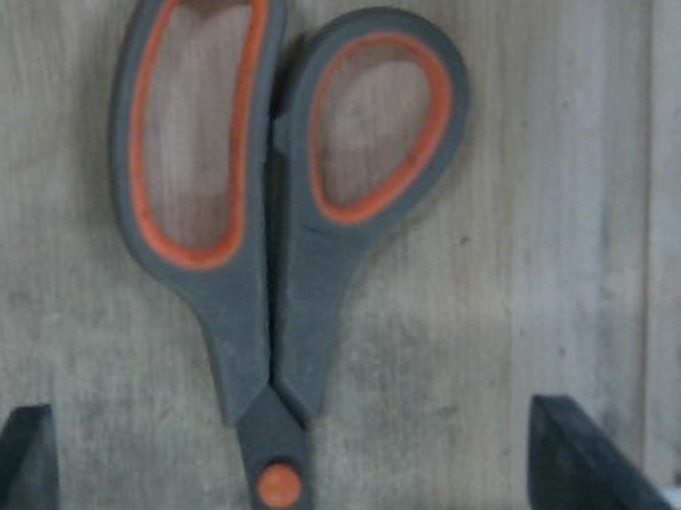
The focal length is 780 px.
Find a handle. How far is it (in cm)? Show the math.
Pixel: (220, 278)
Edges: (110, 178), (262, 185)
Size in the image = √((262 - 110)² + (185 - 178)²) = 152 px
True size ≈ 3.3 cm
Depth = focal length × true size / size in the image = 780 × 3.3 / 152 = 16.9 cm
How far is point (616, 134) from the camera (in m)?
0.157
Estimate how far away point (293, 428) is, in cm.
17.5
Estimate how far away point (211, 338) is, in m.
0.169
